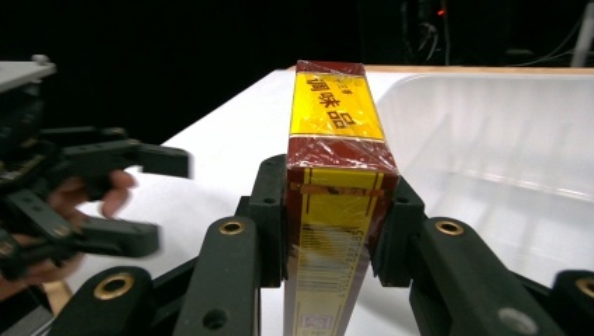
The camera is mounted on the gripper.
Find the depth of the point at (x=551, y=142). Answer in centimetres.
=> Around 21.6 centimeters
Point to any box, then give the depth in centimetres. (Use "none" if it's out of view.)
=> (x=336, y=132), 8.4 centimeters
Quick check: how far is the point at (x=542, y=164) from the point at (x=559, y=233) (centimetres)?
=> Around 5.1 centimeters
